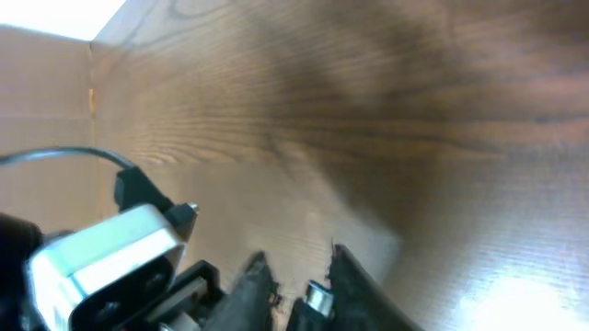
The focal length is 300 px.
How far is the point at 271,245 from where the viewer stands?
35.1 cm

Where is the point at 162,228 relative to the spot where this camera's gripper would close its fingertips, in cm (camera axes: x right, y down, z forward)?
(-4.9, -1.0, 1.8)

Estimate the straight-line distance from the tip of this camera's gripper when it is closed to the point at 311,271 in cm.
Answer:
22.8

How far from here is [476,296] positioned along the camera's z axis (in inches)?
8.00

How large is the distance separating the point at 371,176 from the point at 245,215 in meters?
0.189

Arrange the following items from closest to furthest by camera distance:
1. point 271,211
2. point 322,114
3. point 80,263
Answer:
point 80,263
point 322,114
point 271,211

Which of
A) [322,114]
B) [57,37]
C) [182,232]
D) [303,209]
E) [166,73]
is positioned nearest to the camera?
[182,232]

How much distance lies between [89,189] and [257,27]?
0.784m

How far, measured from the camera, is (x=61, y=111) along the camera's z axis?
81.4cm

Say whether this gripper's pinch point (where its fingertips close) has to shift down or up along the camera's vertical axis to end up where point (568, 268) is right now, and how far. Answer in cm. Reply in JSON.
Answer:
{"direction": "down", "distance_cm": 2.5}

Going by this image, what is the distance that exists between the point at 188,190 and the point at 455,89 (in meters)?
0.409

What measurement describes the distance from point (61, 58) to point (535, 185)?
1050 millimetres

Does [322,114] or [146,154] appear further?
[146,154]

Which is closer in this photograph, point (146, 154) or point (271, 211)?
point (271, 211)

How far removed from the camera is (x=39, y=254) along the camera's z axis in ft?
0.306

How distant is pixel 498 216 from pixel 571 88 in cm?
8.4

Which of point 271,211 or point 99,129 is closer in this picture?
point 271,211

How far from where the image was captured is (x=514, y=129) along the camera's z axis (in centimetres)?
18.3

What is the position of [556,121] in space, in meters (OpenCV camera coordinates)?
(0.152, -0.024, 0.170)

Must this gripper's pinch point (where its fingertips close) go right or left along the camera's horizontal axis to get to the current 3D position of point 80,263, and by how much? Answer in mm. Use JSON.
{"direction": "left", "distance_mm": 65}

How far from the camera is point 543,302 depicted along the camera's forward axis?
0.585ft

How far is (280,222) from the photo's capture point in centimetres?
33.7

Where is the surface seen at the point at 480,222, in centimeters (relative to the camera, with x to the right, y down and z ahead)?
(12.7, 3.9, 19.9)

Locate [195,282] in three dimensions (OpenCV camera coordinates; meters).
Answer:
(-0.056, 0.069, 0.172)

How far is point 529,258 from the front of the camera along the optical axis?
181mm

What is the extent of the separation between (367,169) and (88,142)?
0.892 meters

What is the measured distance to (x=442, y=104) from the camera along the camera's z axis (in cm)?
21.2
